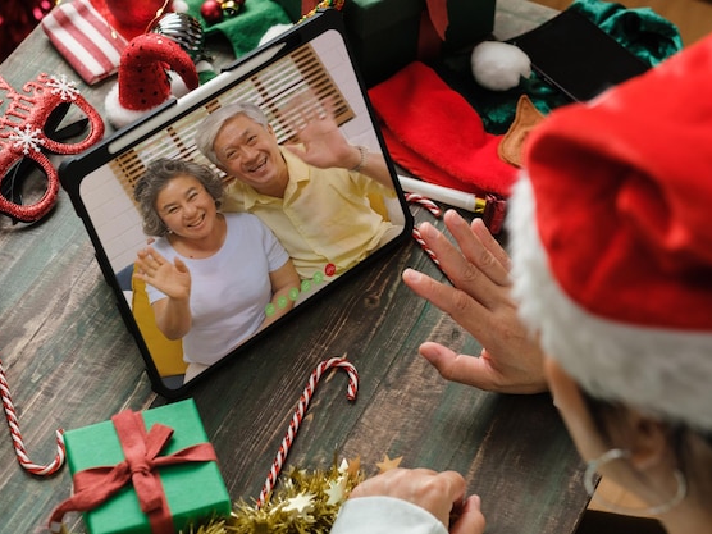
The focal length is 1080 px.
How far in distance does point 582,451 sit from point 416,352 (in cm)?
46

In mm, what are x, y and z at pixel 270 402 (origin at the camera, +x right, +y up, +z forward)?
(-94, -149, 1190)

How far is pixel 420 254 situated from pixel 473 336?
171mm

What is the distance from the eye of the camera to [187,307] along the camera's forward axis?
118 cm

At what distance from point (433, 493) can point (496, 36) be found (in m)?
0.78

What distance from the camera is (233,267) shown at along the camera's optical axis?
1.20 m

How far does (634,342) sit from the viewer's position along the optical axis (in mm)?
619

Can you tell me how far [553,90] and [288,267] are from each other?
509 millimetres

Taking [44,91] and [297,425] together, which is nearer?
[297,425]

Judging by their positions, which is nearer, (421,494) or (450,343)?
(421,494)

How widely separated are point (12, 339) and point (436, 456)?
1.63 ft

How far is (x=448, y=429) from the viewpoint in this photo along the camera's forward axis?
1.17 m

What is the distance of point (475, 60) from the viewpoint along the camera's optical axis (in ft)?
4.92

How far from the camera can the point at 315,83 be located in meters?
1.25

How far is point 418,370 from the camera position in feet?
4.01

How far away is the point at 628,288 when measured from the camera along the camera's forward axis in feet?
1.98

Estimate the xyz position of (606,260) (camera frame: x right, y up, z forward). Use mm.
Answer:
(140, 4, 607)

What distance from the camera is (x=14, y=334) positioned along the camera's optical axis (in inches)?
48.4

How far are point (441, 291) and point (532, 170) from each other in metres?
0.55

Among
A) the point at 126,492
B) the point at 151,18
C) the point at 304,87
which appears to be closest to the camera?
the point at 126,492

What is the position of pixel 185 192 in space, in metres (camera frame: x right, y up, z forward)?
(-0.19, 0.08, 1.17)

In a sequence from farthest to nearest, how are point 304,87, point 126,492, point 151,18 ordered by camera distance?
point 151,18
point 304,87
point 126,492

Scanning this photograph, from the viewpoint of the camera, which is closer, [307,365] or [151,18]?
[307,365]
